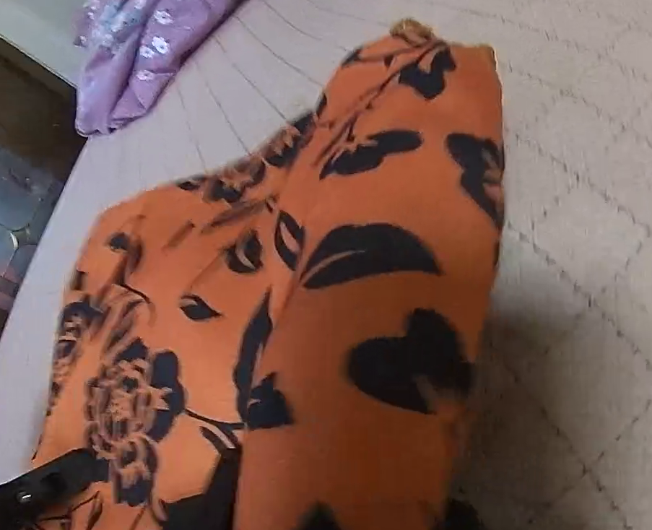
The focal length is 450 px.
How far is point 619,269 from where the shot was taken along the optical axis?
127 millimetres

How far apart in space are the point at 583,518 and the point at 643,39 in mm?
221

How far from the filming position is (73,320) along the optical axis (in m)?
0.22

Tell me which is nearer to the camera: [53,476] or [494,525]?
[494,525]

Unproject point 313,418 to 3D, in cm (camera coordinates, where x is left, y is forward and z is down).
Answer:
(0.2, 8.3, 3.0)

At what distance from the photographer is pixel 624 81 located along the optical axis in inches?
6.33

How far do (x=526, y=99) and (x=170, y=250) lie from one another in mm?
181

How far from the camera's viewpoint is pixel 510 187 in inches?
6.68

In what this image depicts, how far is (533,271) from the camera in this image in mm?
145

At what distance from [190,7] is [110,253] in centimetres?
40.8

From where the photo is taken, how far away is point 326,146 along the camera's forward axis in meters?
0.15

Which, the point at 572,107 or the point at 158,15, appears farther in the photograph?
the point at 158,15

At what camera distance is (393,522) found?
7.2 centimetres

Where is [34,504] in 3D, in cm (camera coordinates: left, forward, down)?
(14.8, 16.5, 11.3)

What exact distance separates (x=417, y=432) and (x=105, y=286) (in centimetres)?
19.1

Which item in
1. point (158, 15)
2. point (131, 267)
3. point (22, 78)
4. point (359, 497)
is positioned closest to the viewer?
point (359, 497)

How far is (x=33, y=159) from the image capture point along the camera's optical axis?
0.94m

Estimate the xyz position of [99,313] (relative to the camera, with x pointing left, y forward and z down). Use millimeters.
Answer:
(116, 208, 22)

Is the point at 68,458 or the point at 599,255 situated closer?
the point at 599,255

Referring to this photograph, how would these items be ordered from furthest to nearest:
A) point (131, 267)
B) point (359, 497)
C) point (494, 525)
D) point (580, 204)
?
point (131, 267), point (580, 204), point (494, 525), point (359, 497)

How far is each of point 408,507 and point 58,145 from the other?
1.21m

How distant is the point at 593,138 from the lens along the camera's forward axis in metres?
0.16

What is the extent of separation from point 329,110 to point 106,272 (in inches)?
5.63
